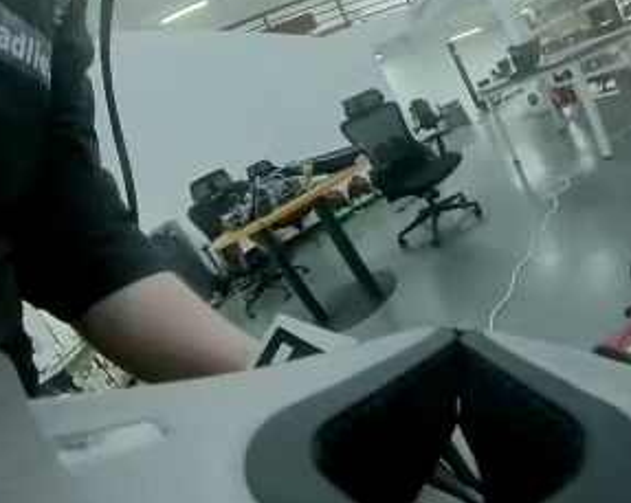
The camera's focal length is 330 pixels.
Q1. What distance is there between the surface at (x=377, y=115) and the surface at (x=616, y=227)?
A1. 181cm.

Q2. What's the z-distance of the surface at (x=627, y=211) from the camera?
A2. 103cm.

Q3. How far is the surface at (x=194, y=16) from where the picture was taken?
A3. 657cm.

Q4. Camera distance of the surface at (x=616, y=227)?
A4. 102cm.

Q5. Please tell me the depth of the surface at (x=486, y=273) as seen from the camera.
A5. 146cm.

